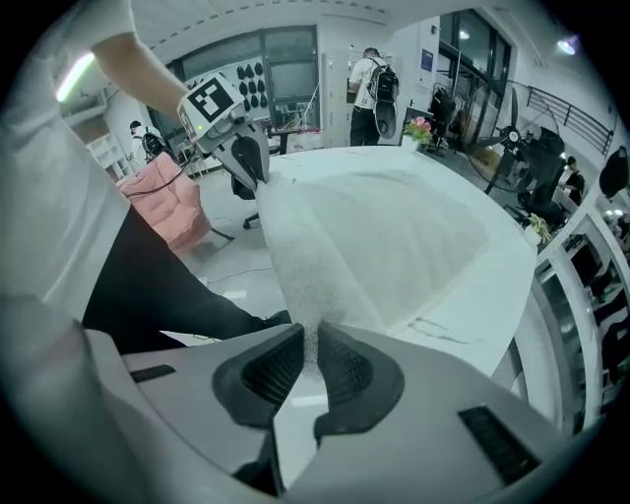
<question>Does the towel @ (394, 225) appear deeper in the image than the surface at (239, 199)? Answer yes or no.</question>
<answer>No</answer>
<question>depth of the surface at (365, 186)
Reply in plain English.</question>
<answer>From the lens, the surface at (365, 186) is about 310 mm away.</answer>
<question>Need depth of the surface at (282, 115) from the camera. Reply in plain English.</question>
<answer>The depth at the surface at (282, 115) is 2224 mm.</answer>
<question>How far does the surface at (328, 135) lie from the point of view of this shot? Reply in plain English.</question>
<answer>From the viewpoint of this photo, the surface at (328, 135) is 2134 mm away.</answer>
